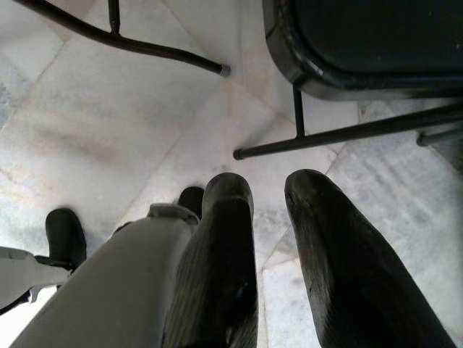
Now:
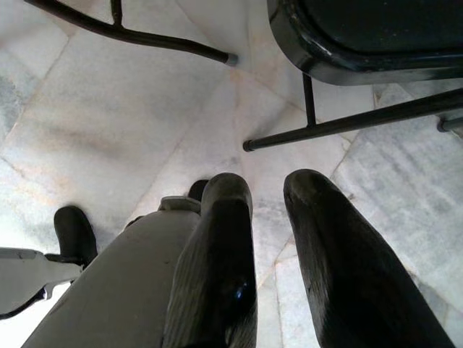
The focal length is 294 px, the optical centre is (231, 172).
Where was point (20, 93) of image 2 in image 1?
[11, 95]
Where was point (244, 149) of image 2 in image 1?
[235, 158]
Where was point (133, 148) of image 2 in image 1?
[124, 154]
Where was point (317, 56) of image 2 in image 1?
[309, 74]
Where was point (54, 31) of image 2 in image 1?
[49, 35]
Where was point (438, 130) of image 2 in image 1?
[418, 144]
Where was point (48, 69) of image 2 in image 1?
[41, 72]
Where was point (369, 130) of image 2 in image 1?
[354, 143]
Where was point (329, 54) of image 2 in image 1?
[321, 72]
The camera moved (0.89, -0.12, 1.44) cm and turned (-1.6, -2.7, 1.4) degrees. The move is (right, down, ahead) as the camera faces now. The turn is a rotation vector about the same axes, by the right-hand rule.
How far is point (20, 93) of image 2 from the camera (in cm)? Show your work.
Match in image 1: (11, 95)
Lens distortion: small
Without the rotation = (11, 95) rotated by (1.6, 2.7, -1.4) degrees = (29, 94)
Shift in x = 29 - 20 = 9 px, too small to triangulate
Depth: about 62.1 cm
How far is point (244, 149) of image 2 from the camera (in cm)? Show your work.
Match in image 1: (235, 158)
Lens distortion: small
Without the rotation = (235, 158) rotated by (1.6, 2.7, -1.4) degrees = (248, 149)
Shift in x = 248 - 244 = 4 px, too small to triangulate
Depth: about 65.2 cm
